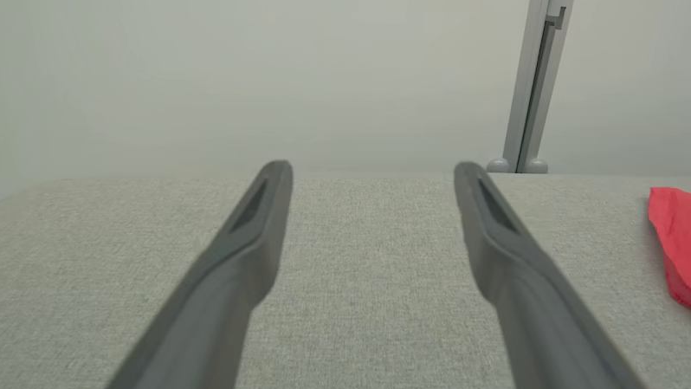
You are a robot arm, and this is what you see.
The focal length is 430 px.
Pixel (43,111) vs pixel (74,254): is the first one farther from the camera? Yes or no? Yes
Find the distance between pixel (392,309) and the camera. 10.7 inches
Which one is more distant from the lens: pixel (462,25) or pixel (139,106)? Pixel (139,106)
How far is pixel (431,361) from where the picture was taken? 9.4 inches
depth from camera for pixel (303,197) 15.7 inches
